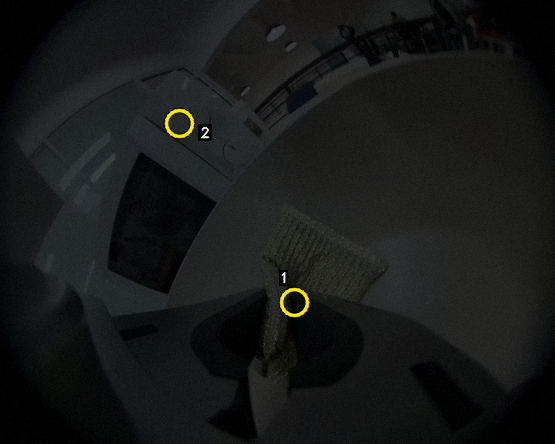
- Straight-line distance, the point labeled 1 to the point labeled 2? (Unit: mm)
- about 242 mm
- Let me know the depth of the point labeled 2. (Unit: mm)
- about 124 mm
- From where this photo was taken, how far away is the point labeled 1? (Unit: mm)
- about 90 mm
